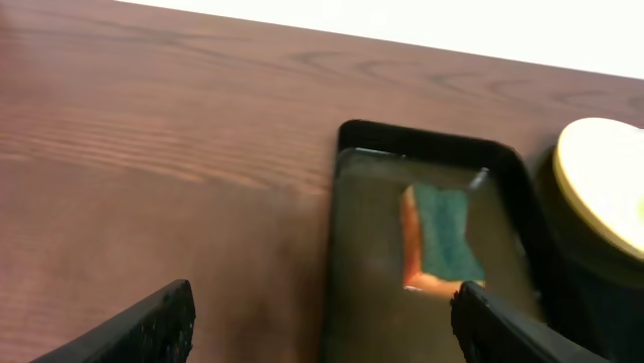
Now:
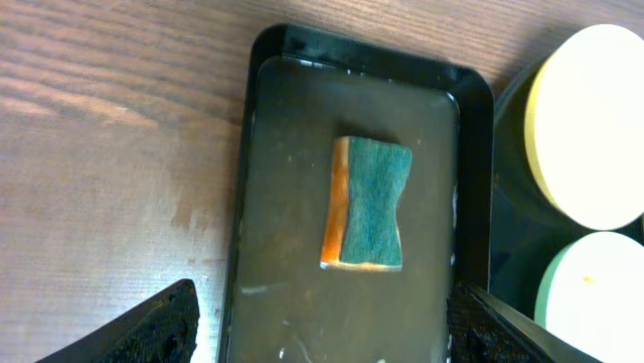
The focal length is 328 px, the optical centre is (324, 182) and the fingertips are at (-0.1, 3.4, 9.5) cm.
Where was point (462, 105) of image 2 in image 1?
[498, 173]
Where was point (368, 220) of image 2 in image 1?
[441, 240]
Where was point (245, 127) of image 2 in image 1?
[332, 186]
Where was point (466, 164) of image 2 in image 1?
[518, 212]
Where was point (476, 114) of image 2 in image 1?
[512, 173]
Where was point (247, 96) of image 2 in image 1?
[332, 171]
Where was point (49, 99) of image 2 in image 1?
[204, 173]
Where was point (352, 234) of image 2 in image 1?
[429, 248]
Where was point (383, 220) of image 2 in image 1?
[454, 240]
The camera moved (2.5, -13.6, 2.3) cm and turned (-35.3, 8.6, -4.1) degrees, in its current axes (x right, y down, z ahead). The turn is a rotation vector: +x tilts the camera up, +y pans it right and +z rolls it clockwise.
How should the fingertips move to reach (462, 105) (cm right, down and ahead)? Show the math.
In image 1: (498, 173)
Lens distortion: small
Without the rotation = (498, 173) rotated by (35.3, -8.6, 4.1) degrees = (477, -39)
Parallax in y = -39 - 105 = -144 px
Pixels from centre = -39 - 182 = -221 px
Depth = (focal length * move down - pixels from centre * move ahead) / parallax = (328 * (-13.6) - (-221) * 2.3) / (-144) = (-4460.8 - (-508.3)) / (-144) = -3952.5 / (-144) = 27.4 cm
Right of the camera = (x - centre x) * depth / focal length = (462 - 324) * 27.4 / 328 = 11.5 cm
Down from the camera = (y - centre y) * depth / focal length = (105 - 182) * 27.4 / 328 = -6.4 cm
Offset = (right, down, depth) - fingertips = (11.5, -6.4, 27.4) - (-0.1, 3.4, 9.5) = (11.6, -9.8, 17.9) cm
If I closed now, would that point be between the fingertips? no
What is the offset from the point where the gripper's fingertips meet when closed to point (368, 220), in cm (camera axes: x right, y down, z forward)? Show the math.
In image 1: (441, 240)
Lens distortion: small
Without the rotation = (441, 240) rotated by (35.3, -8.6, 4.1) degrees = (397, 36)
Parallax in y = 36 - 220 = -184 px
Pixels from centre = 36 - 182 = -146 px
Depth = (focal length * move down - pixels from centre * move ahead) / parallax = (328 * (-13.6) - (-146) * 2.3) / (-184) = (-4460.8 - (-335.8)) / (-184) = -4125 / (-184) = 22.4 cm
Right of the camera = (x - centre x) * depth / focal length = (368 - 324) * 22.4 / 328 = 3.0 cm
Down from the camera = (y - centre y) * depth / focal length = (220 - 182) * 22.4 / 328 = 2.6 cm
Offset = (right, down, depth) - fingertips = (3.0, 2.6, 22.4) - (-0.1, 3.4, 9.5) = (3.1, -0.8, 12.9) cm
If I closed now, would that point be between the fingertips? no
